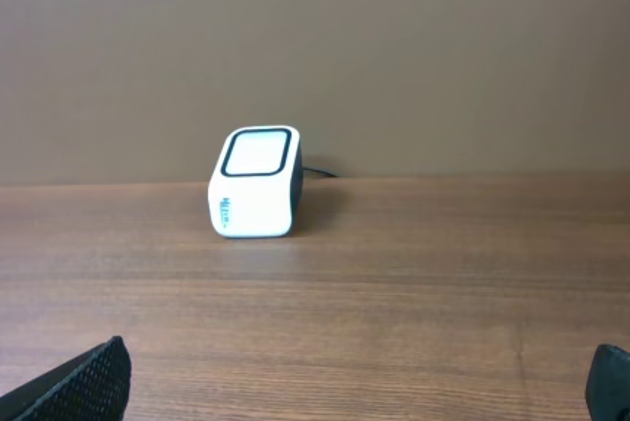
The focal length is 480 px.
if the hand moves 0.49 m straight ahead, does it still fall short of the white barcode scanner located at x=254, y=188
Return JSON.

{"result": false}

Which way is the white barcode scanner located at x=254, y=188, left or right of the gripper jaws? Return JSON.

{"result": "left"}

